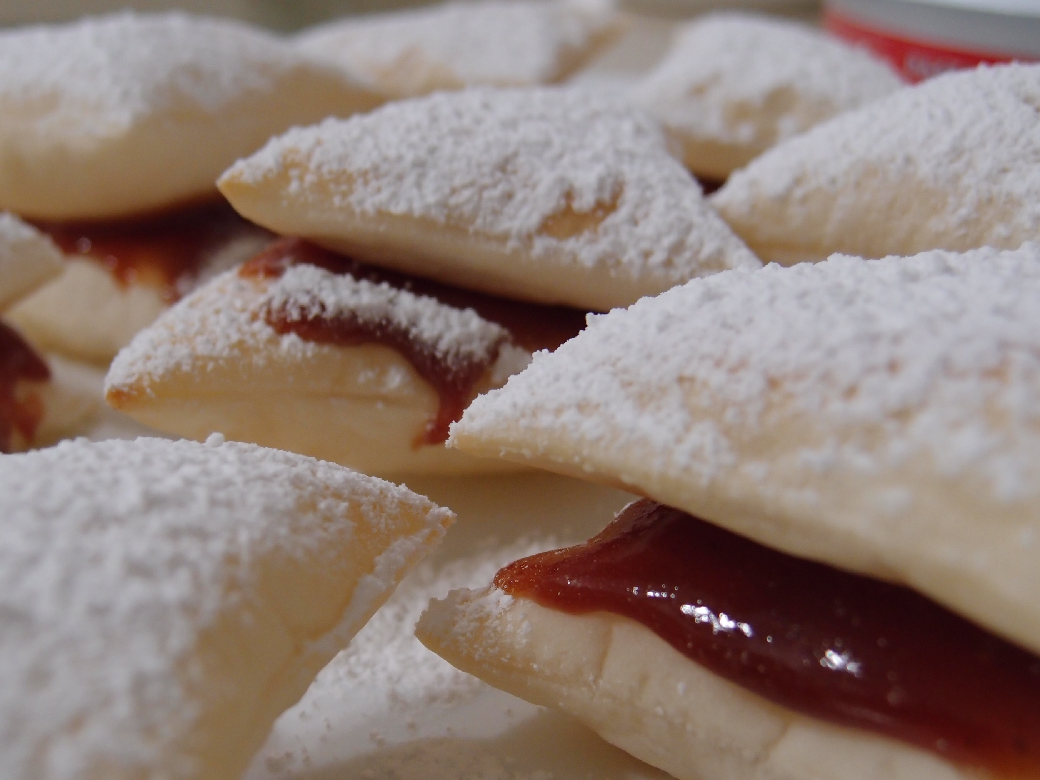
- Tell me: the surface at 378,393 or the surface at 25,572, which is nearer the camera?
- The surface at 25,572, by the look of it.
- Report the depth value at the red jam filling at pixel 408,341.
- It's 0.131 meters away.
- the surface at 796,173 vs the surface at 67,507, which is further away
- The farther one is the surface at 796,173.
- Guess how far the baked dough at pixel 82,110 is from the lens.
- I'd say 0.150 meters.
- Please estimate how far the surface at 796,173 lies from the red jam filling at pixel 408,341.
- About 0.041 meters, straight-line.
